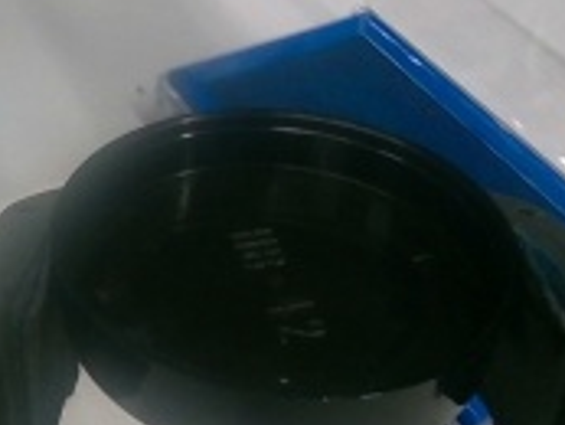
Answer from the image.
- How far is the round black cap at (279, 299) from where the picture was taken, in cm? Round it. Answer in JSON.
- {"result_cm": 8}
- In this picture, how far from the camera is the blue tray at (432, 125), in cm? Round it. Answer in JSON.
- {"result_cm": 22}
- What's the z-distance of the spot at pixel (236, 322) from the camera, in cm? Round it. Answer in JSON.
- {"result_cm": 8}
- How far from the camera would you say the spot at pixel (504, 135) is, in cm? Round it. Answer in JSON.
- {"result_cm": 22}
